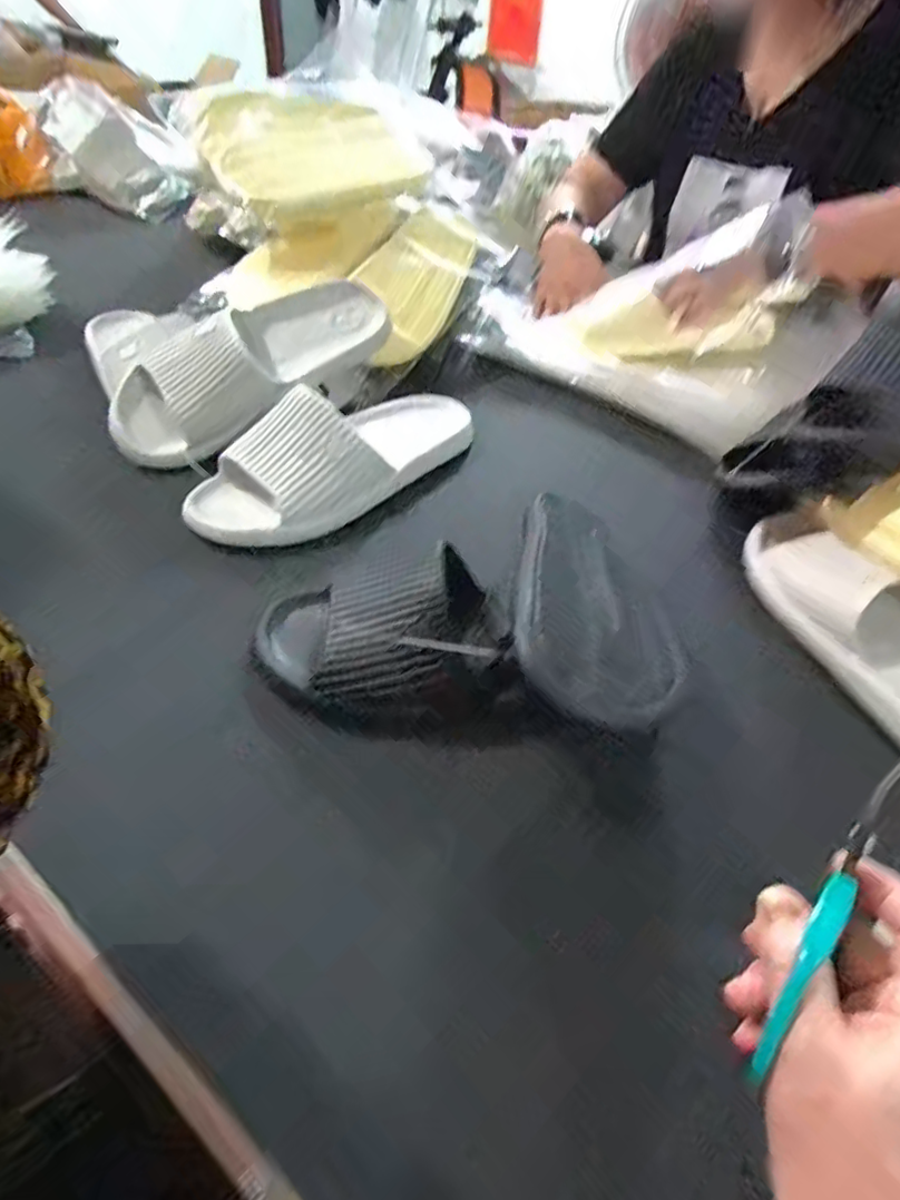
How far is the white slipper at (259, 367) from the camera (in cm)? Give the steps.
Edge pixels: (116, 447), (372, 292)
Actual size across the line of sight ~ 27.6 cm
Size in the image = sqrt((372 - 116)**2 + (447 - 292)**2) = 299 px
Focal length ~ 650 px
Depth = focal length * actual size / size in the image = 650 * 27.6 / 299 = 60.0 cm
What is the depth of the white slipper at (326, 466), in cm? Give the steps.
Edge pixels: (208, 542), (444, 396)
Actual size across the line of sight ~ 24.1 cm
Size in the image = sqrt((444 - 208)**2 + (542 - 396)**2) = 278 px
Depth = focal length * actual size / size in the image = 650 * 24.1 / 278 = 56.3 cm
